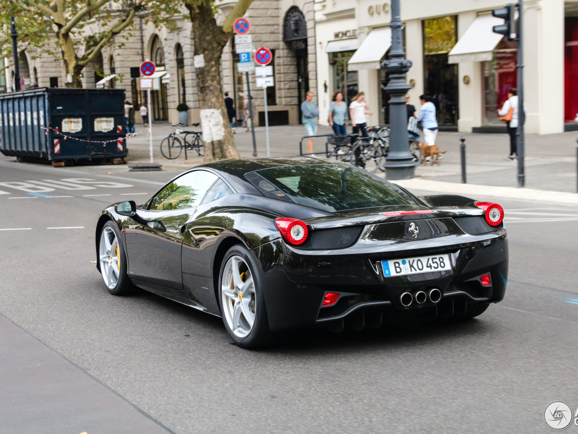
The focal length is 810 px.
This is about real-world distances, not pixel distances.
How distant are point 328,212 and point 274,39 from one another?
36852 millimetres

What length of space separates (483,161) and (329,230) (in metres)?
15.7

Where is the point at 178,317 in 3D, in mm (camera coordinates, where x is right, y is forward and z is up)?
(-862, 6356, -783)

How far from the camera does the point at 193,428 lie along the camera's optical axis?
12.8ft

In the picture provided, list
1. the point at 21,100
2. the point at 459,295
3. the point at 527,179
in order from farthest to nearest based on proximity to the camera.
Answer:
1. the point at 21,100
2. the point at 527,179
3. the point at 459,295

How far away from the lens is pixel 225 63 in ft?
142

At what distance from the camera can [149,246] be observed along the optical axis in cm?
647

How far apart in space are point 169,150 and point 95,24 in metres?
34.3

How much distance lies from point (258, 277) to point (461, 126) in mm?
24683

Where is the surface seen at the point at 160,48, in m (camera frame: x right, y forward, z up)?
(-8.02, 50.92, 10.54)

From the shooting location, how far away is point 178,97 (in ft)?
159

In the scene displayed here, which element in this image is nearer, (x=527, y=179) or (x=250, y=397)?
(x=250, y=397)

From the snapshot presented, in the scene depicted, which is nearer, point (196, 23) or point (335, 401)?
point (335, 401)

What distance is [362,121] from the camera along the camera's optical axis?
2271 cm

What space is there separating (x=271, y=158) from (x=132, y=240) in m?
1.43

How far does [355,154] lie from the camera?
19.9m

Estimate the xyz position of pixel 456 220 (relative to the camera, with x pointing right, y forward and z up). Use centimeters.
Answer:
(109, 528, -2)

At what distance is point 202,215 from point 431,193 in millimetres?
9861

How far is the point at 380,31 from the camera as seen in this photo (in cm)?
3220

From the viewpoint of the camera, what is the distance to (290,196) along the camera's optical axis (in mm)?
5445

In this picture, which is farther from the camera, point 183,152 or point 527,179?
point 183,152

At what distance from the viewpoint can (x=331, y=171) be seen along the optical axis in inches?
236

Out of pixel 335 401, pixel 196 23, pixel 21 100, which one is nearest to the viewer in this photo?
pixel 335 401
